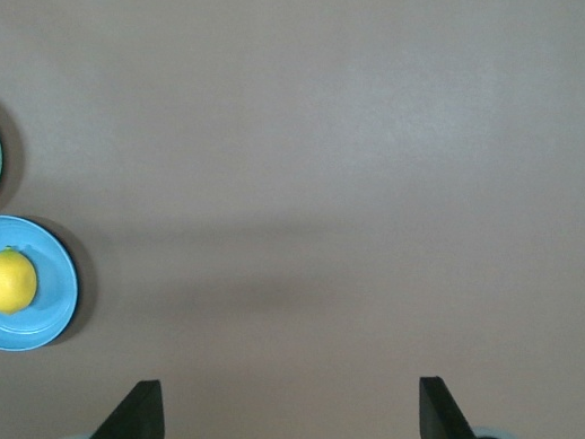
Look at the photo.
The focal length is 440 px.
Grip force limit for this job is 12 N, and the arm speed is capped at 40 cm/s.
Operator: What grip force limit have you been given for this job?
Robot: 12 N
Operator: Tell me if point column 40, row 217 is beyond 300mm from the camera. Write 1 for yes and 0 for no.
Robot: 1
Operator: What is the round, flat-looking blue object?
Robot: It looks like a blue plate or shallow dish.
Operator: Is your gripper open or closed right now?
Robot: Open
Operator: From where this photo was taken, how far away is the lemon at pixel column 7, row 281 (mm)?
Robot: 600mm
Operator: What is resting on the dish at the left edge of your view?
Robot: A yellow lemon
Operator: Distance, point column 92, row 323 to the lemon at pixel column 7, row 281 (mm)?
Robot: 125mm
